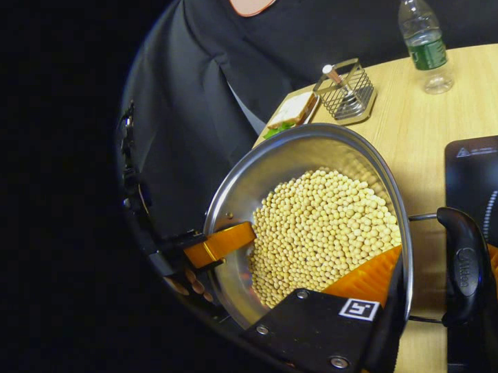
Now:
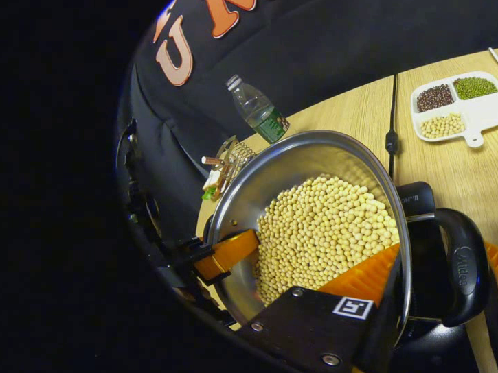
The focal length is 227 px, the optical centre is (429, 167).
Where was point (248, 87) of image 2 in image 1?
[422, 2]
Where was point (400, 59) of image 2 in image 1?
out of view
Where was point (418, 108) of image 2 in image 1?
out of view
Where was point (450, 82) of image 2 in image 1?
out of view
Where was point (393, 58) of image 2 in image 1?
out of view
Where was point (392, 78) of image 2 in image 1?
out of view
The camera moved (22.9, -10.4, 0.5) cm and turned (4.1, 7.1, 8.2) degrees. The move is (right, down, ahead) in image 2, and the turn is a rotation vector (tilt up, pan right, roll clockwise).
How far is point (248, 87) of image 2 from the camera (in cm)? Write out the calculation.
Same point in image 1: (422, 2)
Lens distortion: too large to triangulate
Depth by eye: about 27.2 cm
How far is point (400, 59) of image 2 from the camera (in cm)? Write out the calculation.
Same point in image 1: out of view, so can't triangulate
Depth by eye: about 51.7 cm
